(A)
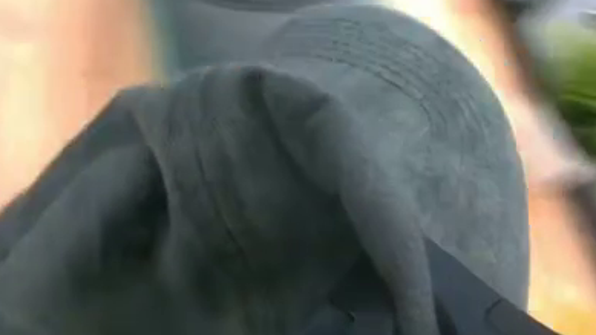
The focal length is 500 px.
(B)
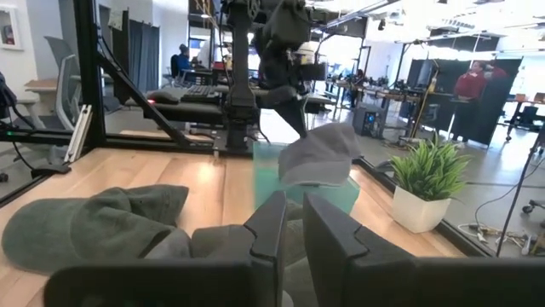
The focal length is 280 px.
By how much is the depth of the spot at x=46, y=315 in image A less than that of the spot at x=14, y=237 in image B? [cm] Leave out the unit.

20.1

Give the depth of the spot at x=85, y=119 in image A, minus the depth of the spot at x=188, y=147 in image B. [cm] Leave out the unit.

-41.0

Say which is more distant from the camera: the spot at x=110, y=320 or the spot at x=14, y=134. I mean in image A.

spot at x=14, y=134

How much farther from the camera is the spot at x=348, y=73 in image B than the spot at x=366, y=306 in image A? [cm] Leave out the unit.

473.5

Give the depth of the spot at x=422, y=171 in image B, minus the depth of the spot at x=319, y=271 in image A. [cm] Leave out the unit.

35.8

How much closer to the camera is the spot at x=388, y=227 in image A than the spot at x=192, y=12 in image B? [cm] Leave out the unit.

433.4

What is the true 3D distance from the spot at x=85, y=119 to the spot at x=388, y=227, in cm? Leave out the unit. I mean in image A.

29.8

